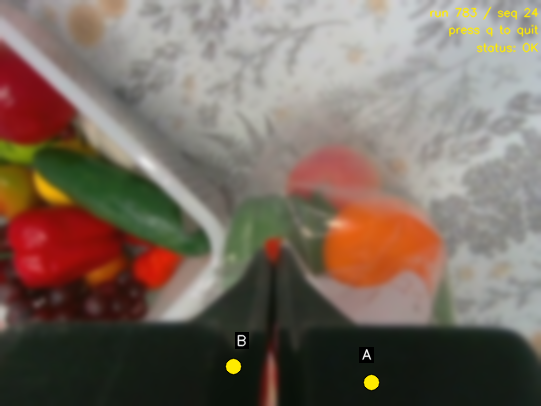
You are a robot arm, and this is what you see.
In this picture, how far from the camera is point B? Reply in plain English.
About 1.8 inches.
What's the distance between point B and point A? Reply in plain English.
I get 0.8 inches.
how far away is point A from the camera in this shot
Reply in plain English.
About 1.2 inches from the camera.
